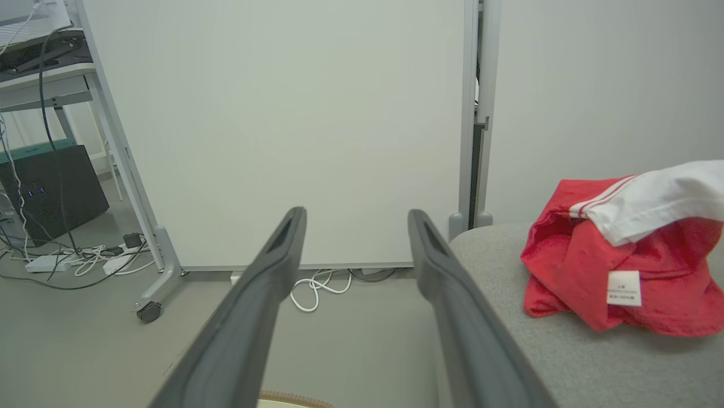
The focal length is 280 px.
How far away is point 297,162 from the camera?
2.564ft

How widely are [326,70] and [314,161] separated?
0.234 metres

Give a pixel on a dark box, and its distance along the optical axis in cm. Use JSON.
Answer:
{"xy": [53, 187], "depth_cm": 148.8}

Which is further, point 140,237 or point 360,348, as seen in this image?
point 140,237

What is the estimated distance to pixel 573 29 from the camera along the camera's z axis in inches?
23.07

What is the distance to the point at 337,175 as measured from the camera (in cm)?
78.4

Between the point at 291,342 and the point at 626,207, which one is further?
the point at 291,342

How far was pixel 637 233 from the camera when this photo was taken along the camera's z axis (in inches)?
9.18

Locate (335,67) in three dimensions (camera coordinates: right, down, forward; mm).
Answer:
(-57, -330, 676)

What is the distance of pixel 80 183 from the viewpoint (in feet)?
5.554

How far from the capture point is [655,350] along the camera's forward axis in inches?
8.71

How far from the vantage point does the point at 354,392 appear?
1.933 feet

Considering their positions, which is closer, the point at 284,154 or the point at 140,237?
the point at 284,154

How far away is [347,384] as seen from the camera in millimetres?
607

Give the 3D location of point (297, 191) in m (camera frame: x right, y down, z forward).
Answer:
(-0.178, -0.032, 0.815)

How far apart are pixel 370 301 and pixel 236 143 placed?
0.605m

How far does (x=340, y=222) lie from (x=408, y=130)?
0.334m

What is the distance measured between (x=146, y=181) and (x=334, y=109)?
2.130 feet
